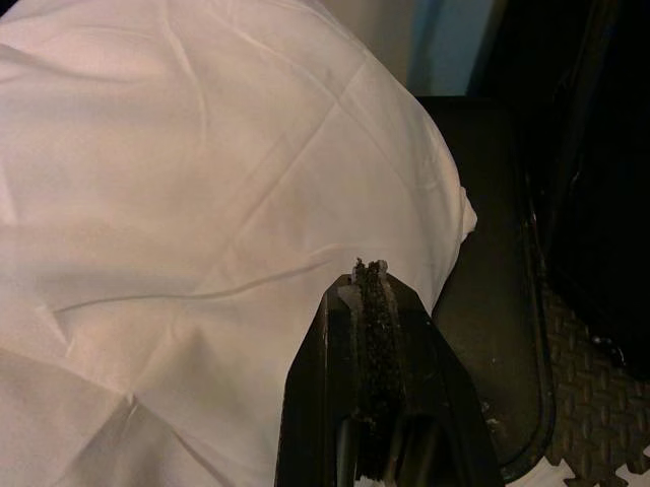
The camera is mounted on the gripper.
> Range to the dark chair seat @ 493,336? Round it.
Approximately 35 centimeters.
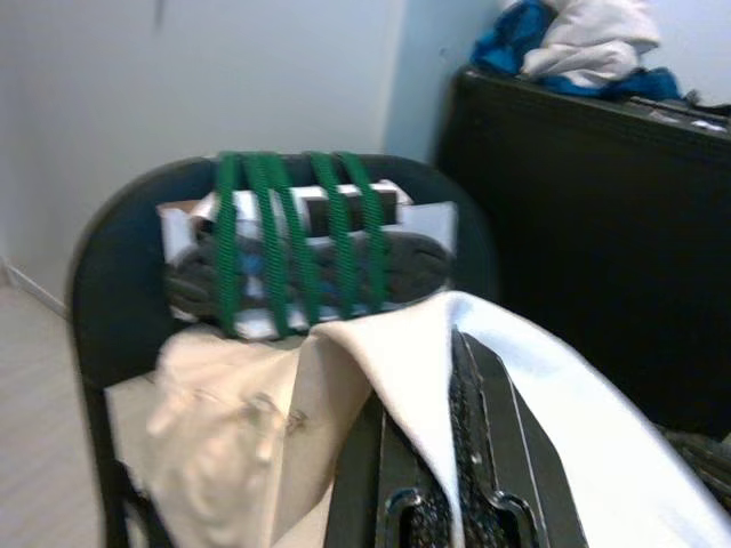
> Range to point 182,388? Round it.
Approximately 38 centimeters.
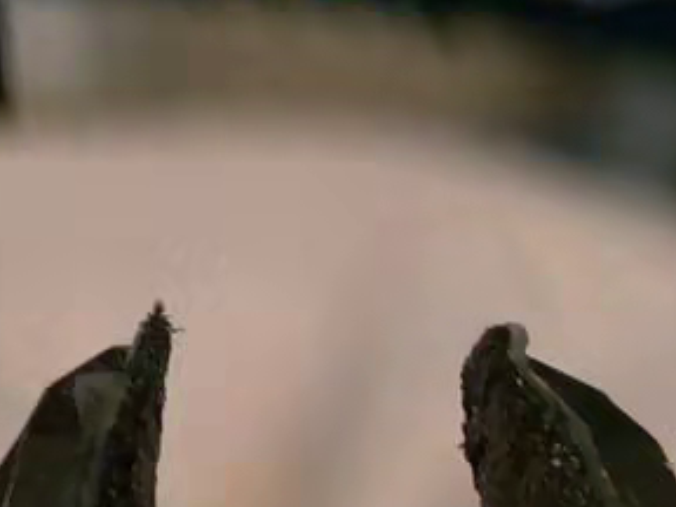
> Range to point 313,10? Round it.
Approximately 41 centimeters.
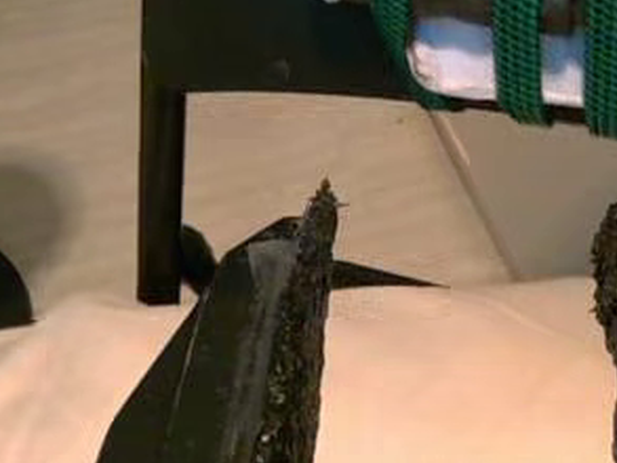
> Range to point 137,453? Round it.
Approximately 7 centimeters.
